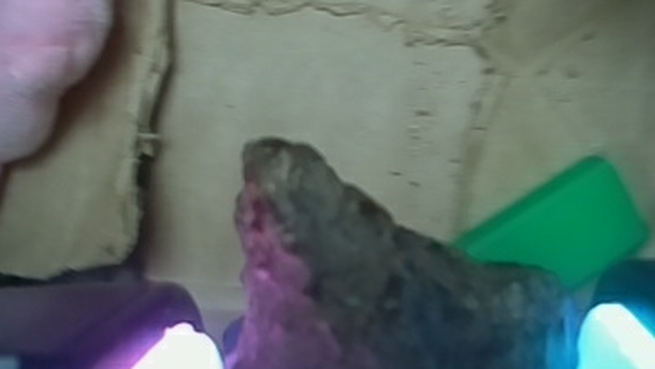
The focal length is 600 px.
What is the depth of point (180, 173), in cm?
20.0
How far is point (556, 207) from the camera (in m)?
0.198
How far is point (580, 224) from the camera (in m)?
0.198
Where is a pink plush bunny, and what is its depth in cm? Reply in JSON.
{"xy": [27, 18], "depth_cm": 16.6}
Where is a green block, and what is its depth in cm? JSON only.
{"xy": [574, 225], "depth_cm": 19.8}
